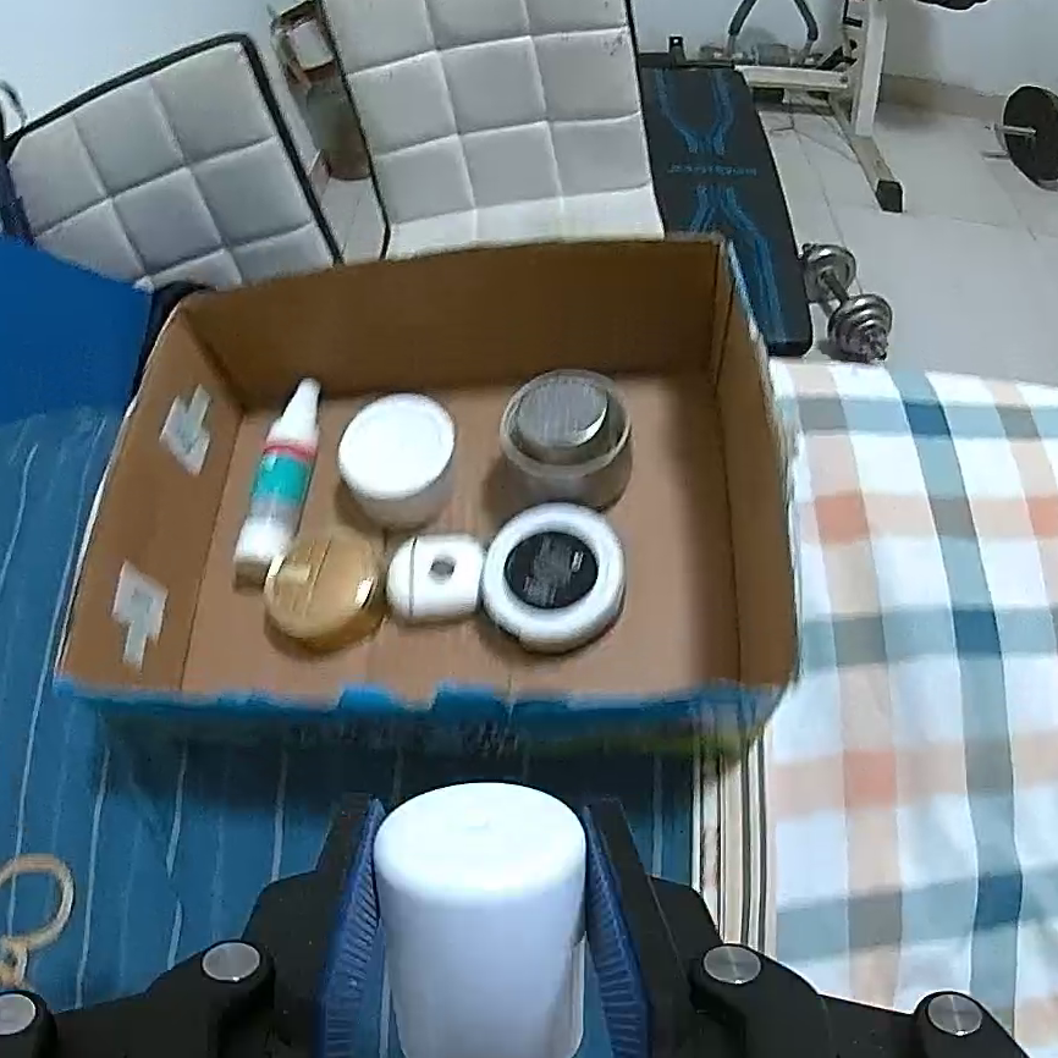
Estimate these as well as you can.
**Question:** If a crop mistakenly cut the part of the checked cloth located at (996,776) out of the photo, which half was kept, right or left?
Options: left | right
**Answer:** left

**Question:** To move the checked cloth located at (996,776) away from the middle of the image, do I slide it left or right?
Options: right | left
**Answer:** right

